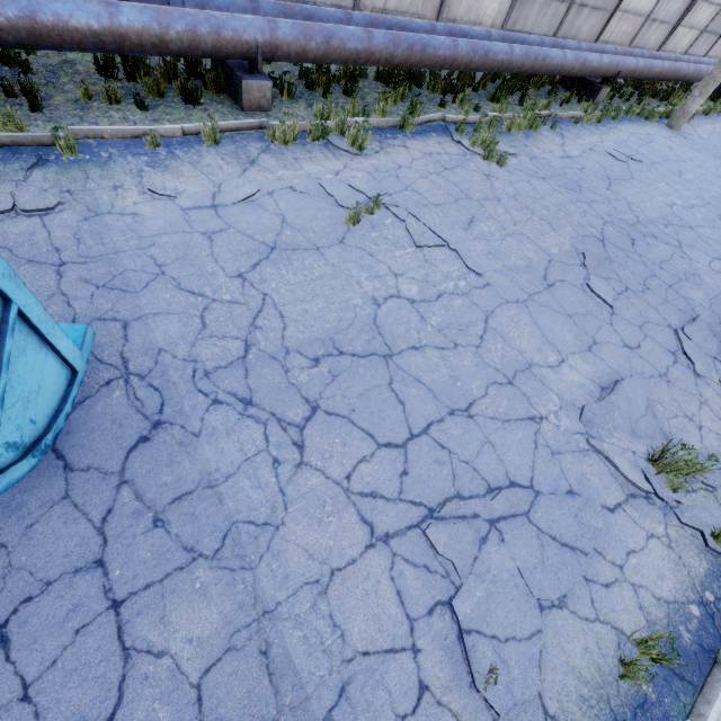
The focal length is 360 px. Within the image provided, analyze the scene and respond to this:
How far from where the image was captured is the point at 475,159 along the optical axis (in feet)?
25.8

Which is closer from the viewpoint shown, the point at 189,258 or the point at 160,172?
the point at 189,258

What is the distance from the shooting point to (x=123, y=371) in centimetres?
341

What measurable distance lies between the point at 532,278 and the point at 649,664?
475cm

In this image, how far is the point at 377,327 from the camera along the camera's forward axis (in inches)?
175

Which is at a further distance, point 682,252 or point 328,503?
point 682,252

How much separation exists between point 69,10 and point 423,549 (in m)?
7.77

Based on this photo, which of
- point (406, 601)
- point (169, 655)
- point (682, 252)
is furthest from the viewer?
point (682, 252)

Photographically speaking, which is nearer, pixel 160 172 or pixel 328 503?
pixel 328 503

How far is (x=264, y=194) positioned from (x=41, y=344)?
3.74m

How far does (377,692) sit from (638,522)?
308cm

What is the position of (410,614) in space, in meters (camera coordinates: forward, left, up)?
(2.83, -0.39, -1.99)

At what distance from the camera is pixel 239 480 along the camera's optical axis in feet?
10.2

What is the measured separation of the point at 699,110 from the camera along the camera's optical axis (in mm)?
15883

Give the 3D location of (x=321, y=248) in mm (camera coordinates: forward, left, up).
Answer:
(5047, 544, 1569)

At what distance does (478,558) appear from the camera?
318 centimetres

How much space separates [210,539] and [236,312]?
2.33 metres

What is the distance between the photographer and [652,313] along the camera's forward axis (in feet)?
19.7

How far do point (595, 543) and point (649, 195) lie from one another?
9.43 metres

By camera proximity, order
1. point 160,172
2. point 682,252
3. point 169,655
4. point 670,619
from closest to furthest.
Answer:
1. point 169,655
2. point 670,619
3. point 160,172
4. point 682,252

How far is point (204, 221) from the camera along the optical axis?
4.82 m

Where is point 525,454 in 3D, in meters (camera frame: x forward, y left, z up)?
(3.89, -1.78, -1.02)

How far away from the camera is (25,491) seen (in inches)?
107
